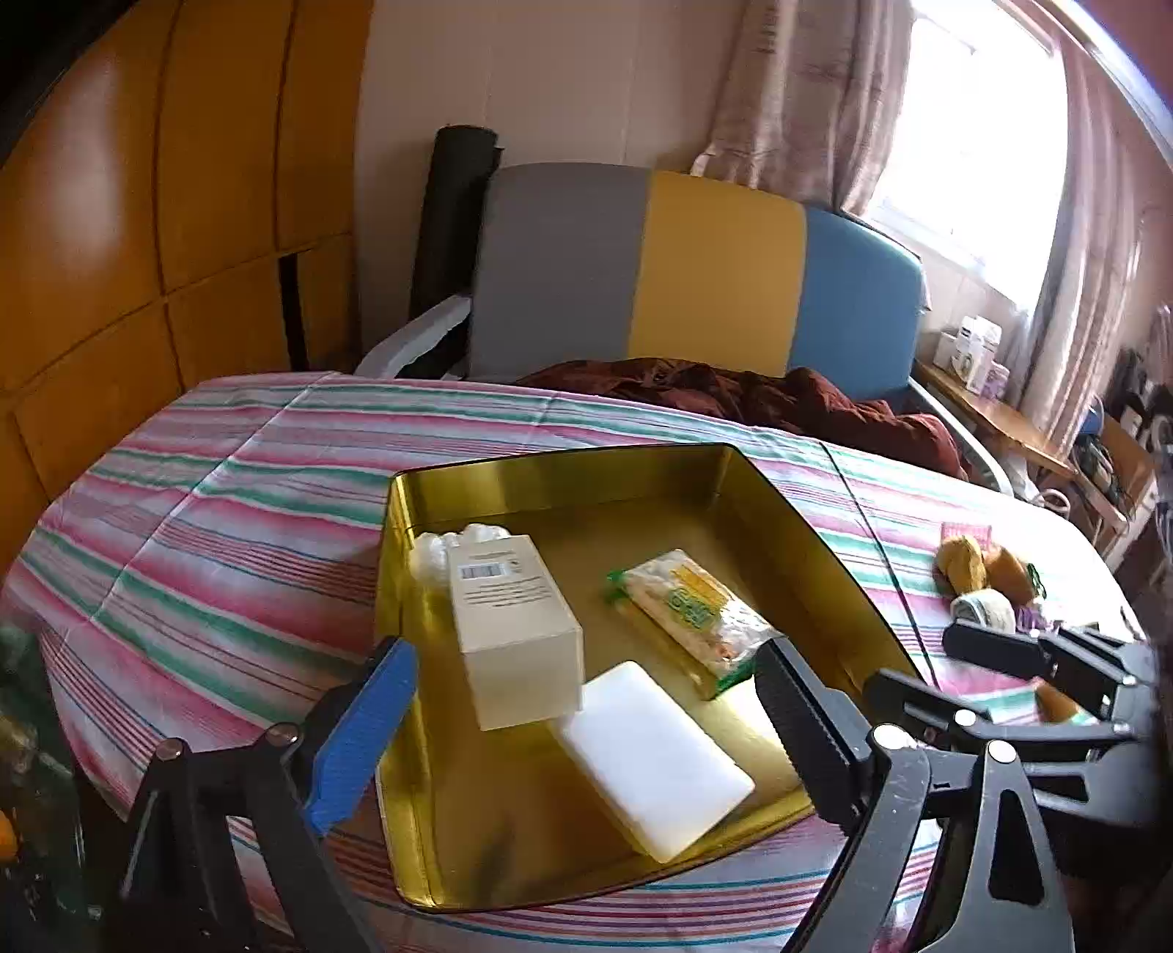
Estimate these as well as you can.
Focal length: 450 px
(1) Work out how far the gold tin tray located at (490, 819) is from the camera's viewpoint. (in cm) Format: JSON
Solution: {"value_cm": 18}
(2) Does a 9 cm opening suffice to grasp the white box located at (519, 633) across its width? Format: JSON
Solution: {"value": true}
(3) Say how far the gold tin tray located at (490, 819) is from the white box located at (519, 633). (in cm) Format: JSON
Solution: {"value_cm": 10}
